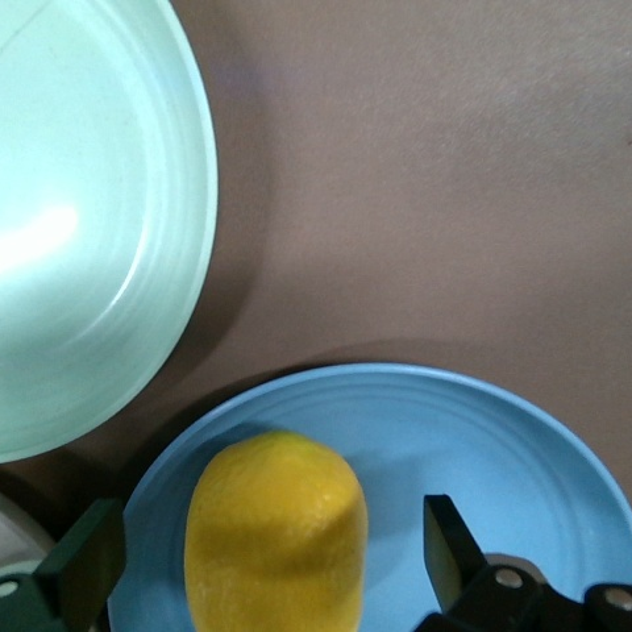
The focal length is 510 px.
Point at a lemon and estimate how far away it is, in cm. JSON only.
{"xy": [277, 510], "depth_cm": 14.8}
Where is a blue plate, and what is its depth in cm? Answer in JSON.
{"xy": [420, 431], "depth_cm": 17.9}
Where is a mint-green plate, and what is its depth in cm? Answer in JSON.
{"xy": [52, 170], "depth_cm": 16.4}
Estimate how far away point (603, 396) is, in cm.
18.7
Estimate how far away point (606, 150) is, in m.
0.169
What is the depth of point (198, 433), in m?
0.179
